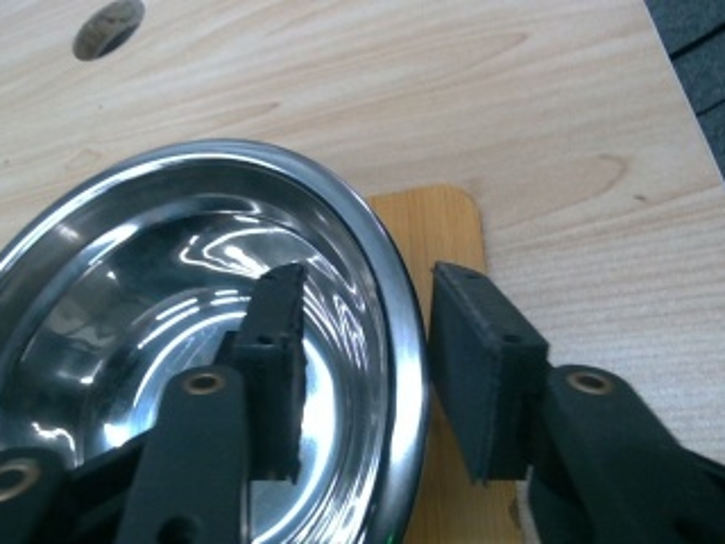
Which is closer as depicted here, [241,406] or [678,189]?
[241,406]

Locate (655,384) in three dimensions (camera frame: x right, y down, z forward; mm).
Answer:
(70, 27, 123)

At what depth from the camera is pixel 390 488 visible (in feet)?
0.227

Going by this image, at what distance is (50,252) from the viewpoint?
138mm

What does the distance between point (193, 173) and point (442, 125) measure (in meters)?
0.089

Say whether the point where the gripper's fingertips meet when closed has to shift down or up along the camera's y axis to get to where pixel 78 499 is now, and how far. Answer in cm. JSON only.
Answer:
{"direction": "down", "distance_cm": 2.2}

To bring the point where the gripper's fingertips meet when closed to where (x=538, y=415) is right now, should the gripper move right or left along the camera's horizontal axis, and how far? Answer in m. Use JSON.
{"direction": "right", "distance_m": 0.024}

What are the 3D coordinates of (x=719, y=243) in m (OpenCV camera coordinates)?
(0.092, -0.007, 0.133)

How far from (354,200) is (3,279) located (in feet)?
0.346

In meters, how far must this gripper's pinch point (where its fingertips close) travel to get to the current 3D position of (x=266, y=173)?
0.041

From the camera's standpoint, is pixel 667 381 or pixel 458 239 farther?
pixel 458 239

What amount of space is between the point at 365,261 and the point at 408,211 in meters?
0.061

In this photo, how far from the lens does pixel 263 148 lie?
0.124 metres

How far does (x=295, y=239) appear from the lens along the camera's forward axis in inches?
4.74

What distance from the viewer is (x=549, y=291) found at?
14.0 cm

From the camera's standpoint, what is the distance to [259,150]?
0.406 ft

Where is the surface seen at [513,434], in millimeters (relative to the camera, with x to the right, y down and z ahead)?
(22, 24, 75)

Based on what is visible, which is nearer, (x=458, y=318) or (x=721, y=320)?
(x=458, y=318)

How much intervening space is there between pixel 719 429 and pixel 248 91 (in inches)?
7.82

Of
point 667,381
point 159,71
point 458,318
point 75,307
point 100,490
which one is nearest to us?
point 100,490

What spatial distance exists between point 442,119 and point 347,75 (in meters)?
0.049

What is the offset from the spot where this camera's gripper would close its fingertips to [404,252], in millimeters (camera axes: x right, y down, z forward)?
(12, -12, 41)

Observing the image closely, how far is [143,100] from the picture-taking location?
0.232 meters

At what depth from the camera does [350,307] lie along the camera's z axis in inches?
4.10

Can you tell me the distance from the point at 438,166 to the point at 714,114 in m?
0.861

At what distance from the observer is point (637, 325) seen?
0.130 meters

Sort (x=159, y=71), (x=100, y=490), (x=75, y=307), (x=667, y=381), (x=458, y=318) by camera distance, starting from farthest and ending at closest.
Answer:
(x=159, y=71) → (x=75, y=307) → (x=667, y=381) → (x=458, y=318) → (x=100, y=490)
